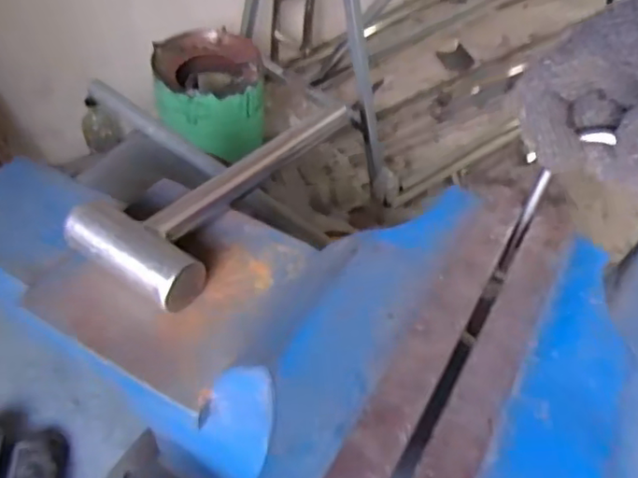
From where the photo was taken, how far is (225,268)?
419 millimetres

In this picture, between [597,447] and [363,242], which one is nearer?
[597,447]

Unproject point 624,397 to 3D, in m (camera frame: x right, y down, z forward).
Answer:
(0.156, 0.081, 0.306)

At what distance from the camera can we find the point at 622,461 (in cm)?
29.0

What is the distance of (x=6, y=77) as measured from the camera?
1322 millimetres

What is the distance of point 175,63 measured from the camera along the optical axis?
129.6 cm

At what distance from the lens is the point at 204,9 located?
1.56 m

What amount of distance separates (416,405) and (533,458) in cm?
6.1

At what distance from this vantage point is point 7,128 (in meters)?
1.38

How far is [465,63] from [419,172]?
2.160ft

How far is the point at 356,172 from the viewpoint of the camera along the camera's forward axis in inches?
61.28

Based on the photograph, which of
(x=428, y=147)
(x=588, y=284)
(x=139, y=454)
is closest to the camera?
(x=588, y=284)

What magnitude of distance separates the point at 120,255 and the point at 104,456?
0.755 feet

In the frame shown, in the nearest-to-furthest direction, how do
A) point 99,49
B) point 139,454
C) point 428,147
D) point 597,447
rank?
point 597,447 < point 139,454 < point 99,49 < point 428,147

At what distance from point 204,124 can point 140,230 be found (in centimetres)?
90.6

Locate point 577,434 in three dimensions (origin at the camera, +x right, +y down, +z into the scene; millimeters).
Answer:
(124, 94, 289)

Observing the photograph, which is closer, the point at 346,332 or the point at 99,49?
the point at 346,332

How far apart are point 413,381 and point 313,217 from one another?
447 mm

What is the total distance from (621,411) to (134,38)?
145.5 centimetres

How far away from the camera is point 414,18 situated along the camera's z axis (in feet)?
6.92

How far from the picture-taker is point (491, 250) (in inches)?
13.46

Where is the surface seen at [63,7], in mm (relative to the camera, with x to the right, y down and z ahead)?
(-565, -510, 1325)

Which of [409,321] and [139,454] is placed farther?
[139,454]
